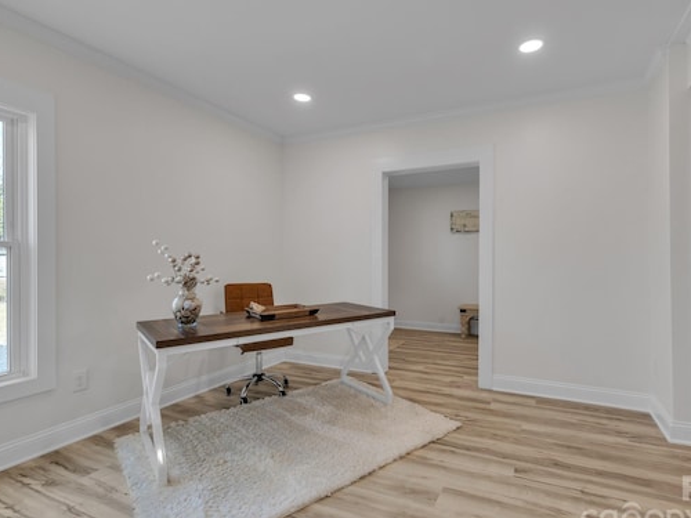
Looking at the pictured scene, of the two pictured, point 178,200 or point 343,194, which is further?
point 343,194

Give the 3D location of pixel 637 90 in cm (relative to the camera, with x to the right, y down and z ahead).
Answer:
(224, -129, 263)

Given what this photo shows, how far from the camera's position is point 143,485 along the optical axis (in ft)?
6.46

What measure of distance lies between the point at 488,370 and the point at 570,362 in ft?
2.19

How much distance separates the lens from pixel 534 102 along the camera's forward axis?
3019mm

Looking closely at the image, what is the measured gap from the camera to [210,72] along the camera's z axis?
2896 mm

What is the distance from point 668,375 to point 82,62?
14.3ft

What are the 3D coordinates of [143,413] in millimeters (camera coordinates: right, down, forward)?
(-1227, 954, 2420)

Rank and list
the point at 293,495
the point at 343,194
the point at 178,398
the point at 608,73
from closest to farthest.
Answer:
the point at 293,495 → the point at 608,73 → the point at 178,398 → the point at 343,194

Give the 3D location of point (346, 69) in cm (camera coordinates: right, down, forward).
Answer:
(2, -139, 275)

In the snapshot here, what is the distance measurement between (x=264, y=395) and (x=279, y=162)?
8.28ft

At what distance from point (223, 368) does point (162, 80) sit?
2.49 metres

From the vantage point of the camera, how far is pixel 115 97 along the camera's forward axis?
2821mm

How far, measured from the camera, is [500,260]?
10.4ft

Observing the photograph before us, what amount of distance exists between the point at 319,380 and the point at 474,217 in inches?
147

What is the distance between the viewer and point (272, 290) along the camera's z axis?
13.5 ft

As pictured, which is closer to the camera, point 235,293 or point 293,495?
point 293,495

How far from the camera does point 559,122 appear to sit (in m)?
2.93

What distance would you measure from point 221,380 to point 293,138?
8.67 feet

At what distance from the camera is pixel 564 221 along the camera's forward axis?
291 centimetres

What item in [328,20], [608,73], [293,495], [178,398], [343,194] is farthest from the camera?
[343,194]

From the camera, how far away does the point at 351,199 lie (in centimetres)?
395
